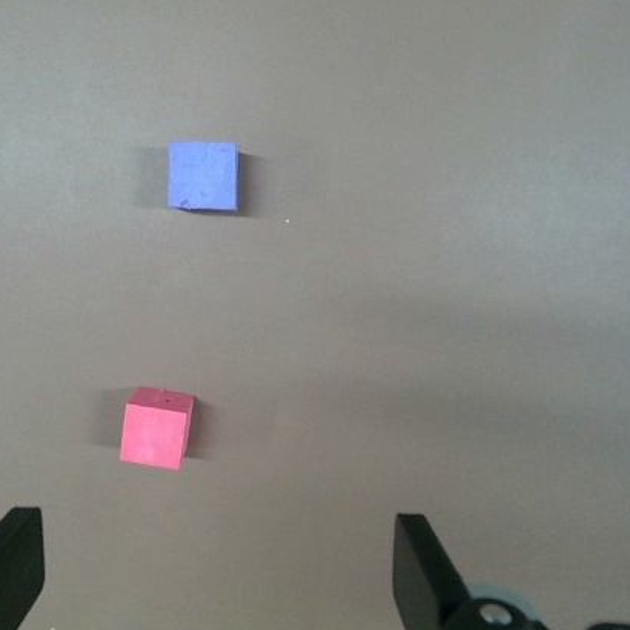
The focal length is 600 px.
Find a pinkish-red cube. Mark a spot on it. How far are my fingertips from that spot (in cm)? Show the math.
Where the fingertips would meet: pixel (219, 546), depth ~ 16.4 cm
Pinkish-red cube: pixel (159, 429), depth ~ 57.9 cm
Forward = object depth - fingertip depth = 57.9 - 16.4 = 41.5 cm
Right of the fingertips ~ -8.5 cm
Down from the fingertips ~ 4.3 cm
Distance = sqrt(forward**2 + right**2 + down**2) = sqrt(41.5**2 + (-8.5)**2 + 4.3**2) = 42.6 cm
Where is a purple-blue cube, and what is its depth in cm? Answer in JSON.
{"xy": [202, 175], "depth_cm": 54.0}
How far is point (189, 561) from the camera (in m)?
0.662
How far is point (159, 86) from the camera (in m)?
0.580
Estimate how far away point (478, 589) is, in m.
0.665
